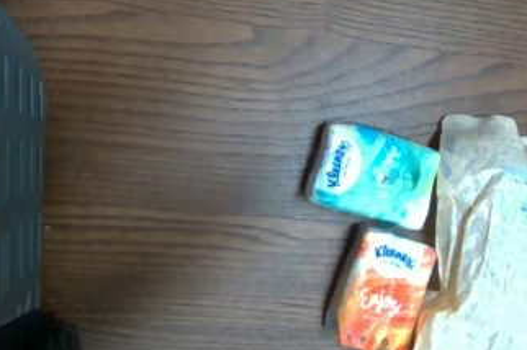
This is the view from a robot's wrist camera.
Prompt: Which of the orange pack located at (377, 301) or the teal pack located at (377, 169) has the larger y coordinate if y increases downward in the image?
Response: the orange pack

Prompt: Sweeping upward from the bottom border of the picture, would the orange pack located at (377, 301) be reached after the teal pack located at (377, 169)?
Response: no

